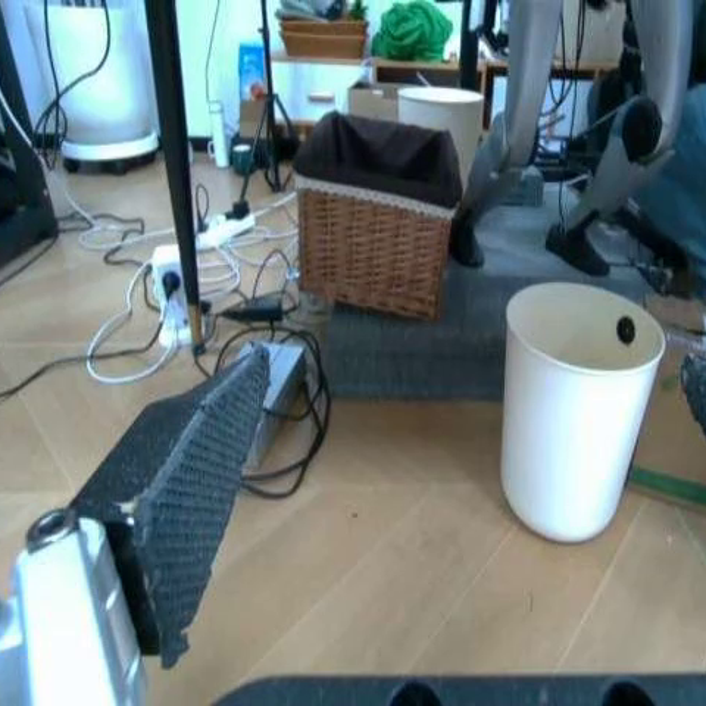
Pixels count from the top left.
Input: The plain cream bin less wide than 4.8 inches?
Output: No
Input: Compute the depth of the plain cream bin in camera coordinates. Tell me briefly.
Output: About 24.9 inches.
